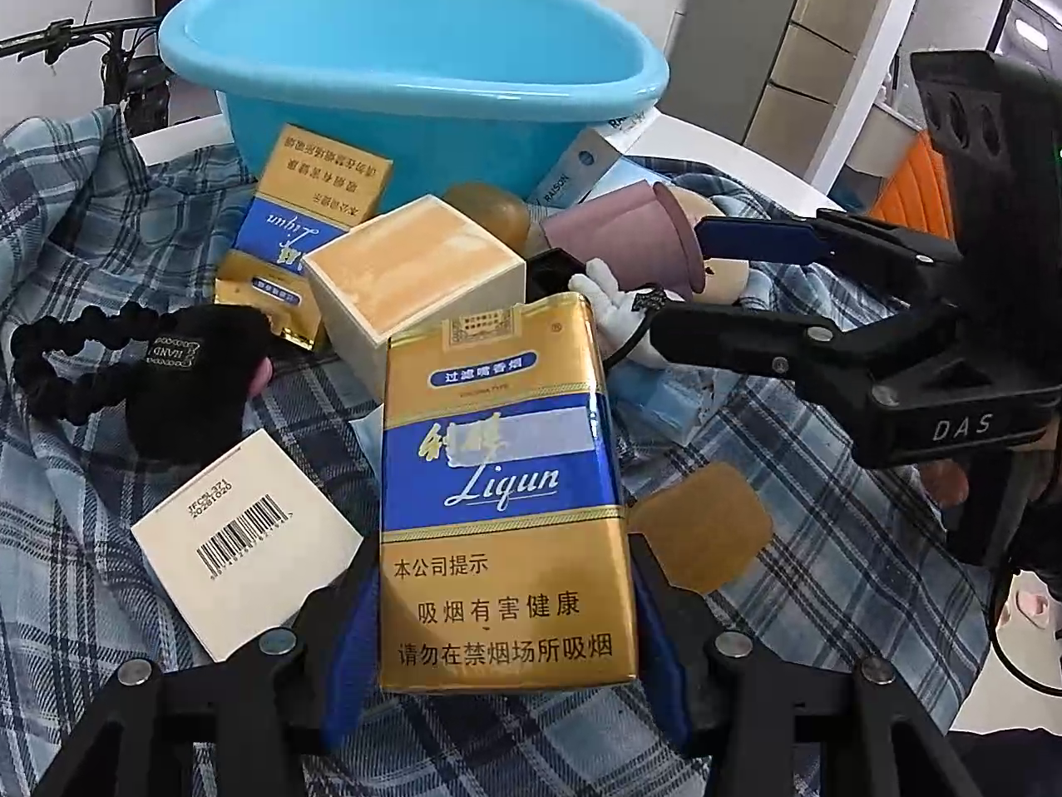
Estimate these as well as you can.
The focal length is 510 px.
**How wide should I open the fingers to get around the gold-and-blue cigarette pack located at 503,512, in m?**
0.050m

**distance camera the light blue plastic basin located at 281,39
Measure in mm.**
275mm

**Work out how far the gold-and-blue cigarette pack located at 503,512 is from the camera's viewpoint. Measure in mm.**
99mm

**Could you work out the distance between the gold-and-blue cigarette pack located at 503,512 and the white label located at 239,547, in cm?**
6.8cm

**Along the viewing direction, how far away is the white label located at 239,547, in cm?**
11.2cm

